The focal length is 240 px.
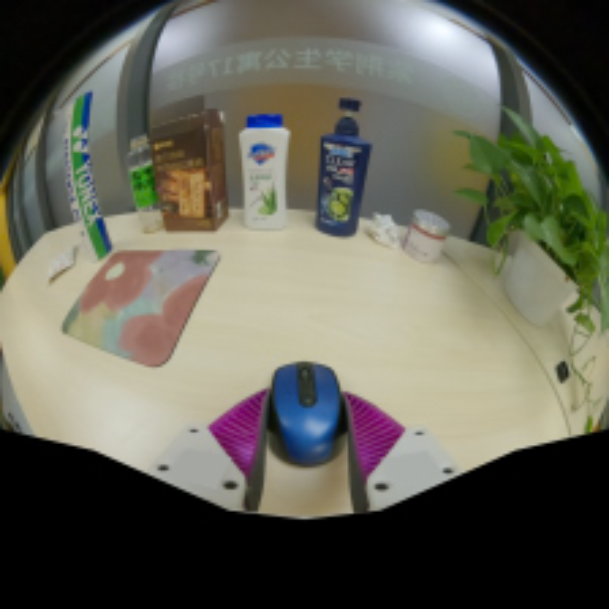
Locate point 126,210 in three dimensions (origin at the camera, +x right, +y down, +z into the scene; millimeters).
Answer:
(-571, -298, 551)

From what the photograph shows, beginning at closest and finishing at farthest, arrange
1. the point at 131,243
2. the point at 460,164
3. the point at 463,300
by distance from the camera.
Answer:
the point at 463,300, the point at 131,243, the point at 460,164

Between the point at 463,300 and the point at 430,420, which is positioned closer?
the point at 430,420

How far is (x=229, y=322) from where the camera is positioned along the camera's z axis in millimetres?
256

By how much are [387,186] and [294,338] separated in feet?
1.482

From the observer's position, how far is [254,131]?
277mm

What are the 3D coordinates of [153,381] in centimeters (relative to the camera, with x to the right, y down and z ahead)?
(-15.2, 7.8, 19.3)

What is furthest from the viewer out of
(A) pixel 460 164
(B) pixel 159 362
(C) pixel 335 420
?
(A) pixel 460 164

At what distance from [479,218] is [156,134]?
75.9cm

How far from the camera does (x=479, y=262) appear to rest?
395 millimetres

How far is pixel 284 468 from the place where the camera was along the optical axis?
0.502 feet

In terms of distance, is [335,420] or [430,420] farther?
[430,420]

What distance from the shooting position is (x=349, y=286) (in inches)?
12.07

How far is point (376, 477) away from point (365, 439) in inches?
1.29

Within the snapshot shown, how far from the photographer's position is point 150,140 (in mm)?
261

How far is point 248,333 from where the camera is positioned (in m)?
0.247

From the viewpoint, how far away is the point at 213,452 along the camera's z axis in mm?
78

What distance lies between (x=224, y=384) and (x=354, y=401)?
0.402 ft

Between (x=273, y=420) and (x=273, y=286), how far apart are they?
186 mm

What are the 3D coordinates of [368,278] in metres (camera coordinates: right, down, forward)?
(0.088, -0.035, 0.322)

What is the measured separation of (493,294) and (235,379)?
42.6 centimetres

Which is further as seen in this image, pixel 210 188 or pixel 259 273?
pixel 210 188

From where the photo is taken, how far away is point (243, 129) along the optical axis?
42.8cm
